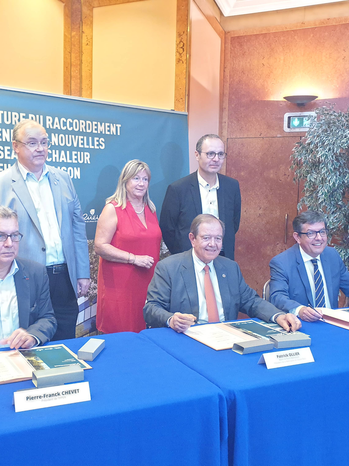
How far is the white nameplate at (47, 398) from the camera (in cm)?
138.1
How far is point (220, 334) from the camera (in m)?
2.012
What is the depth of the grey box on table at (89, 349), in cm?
173.8
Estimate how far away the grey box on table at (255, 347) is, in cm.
181.0
